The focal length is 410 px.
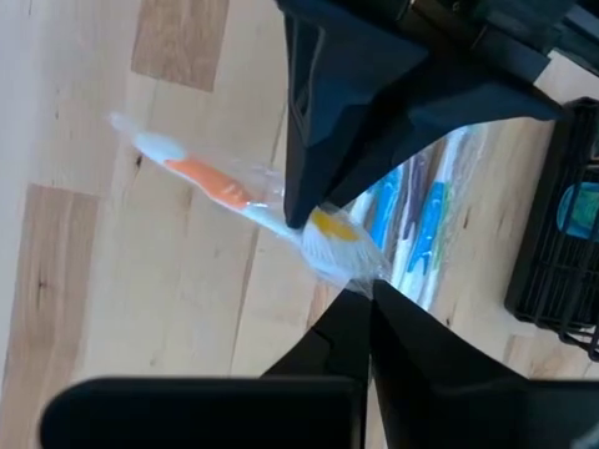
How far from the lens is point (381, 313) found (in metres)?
0.083

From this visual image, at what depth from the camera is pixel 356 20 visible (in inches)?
2.81

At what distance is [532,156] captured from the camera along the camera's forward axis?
270mm

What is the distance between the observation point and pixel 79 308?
0.256 metres

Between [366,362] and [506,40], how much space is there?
0.079m

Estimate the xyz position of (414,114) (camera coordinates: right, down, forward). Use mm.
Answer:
(28, -27, 97)

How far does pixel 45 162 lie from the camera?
240 mm

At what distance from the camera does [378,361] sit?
86mm

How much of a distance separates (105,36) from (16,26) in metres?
0.044

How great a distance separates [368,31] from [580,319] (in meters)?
0.304

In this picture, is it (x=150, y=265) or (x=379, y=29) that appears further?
(x=150, y=265)

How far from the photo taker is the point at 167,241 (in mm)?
255

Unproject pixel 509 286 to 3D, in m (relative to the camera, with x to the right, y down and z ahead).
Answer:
(0.152, 0.045, 0.281)

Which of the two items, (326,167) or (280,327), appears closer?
(326,167)

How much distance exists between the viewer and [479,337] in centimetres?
29.0

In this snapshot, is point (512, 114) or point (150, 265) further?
point (150, 265)

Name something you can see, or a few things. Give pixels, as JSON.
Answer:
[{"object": "wrapped orange-handled toothbrush", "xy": [220, 186]}]

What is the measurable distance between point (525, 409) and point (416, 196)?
225mm
